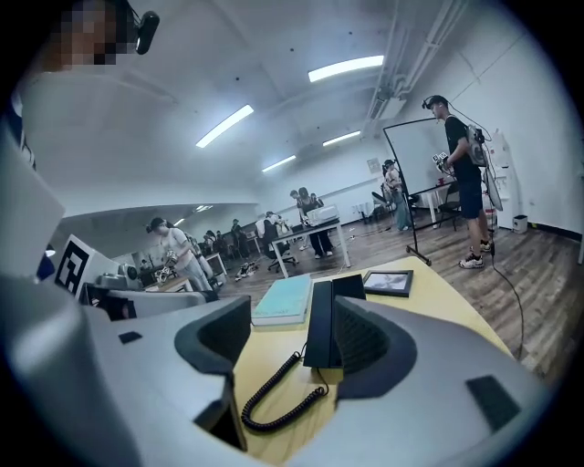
1. Distance of the surface at x=316, y=253 from the lens? Measure in metres.
2.91 m
2. How far off is the telephone at pixel x=321, y=324 from whoever took this picture? Measure in metres.
0.23 m
3. If I'm looking through this camera, how far away is the surface at x=222, y=289? Measure in metres.
2.87 m
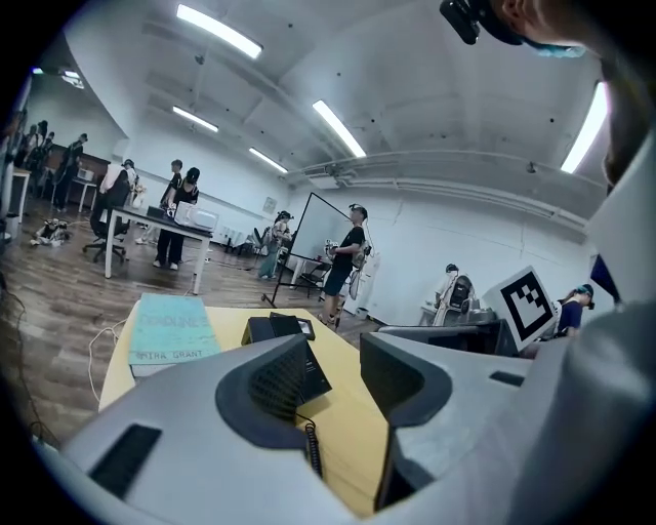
4. Distance of the surface at x=433, y=204 from the lens? Measure in metres.
2.75 m
5. How far off is the surface at x=318, y=191 from whoever took this picture? Measure in metres.
4.86 m
6. If I'm looking through this camera, how far away is the surface at x=345, y=196? Measure in metres.
4.13 m
